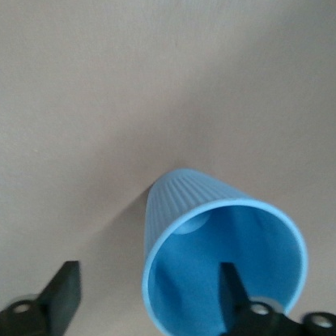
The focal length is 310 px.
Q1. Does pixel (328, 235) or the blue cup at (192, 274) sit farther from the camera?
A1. Pixel (328, 235).

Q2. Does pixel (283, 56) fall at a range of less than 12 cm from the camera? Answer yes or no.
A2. No.

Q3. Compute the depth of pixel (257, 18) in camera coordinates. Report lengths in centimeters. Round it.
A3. ~23 cm.

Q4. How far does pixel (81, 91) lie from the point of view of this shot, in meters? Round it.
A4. ~0.22 m.

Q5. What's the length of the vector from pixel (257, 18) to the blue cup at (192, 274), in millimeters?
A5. ~188 mm.

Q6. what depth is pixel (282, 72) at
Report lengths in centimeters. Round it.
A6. ~24 cm.

